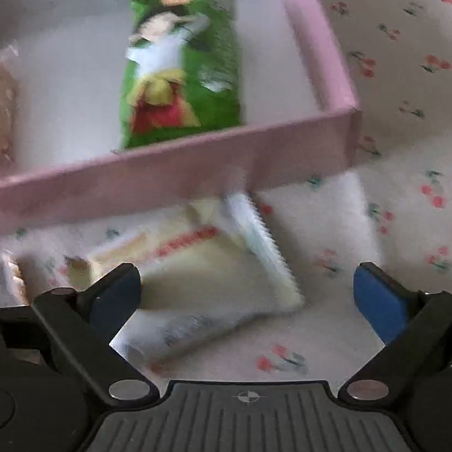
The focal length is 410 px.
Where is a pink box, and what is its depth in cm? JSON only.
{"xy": [62, 10], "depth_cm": 27.1}
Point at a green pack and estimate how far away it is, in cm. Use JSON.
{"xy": [181, 88], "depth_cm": 15.7}
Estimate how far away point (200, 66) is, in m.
0.16
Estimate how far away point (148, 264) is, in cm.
16.2
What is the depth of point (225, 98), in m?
0.16
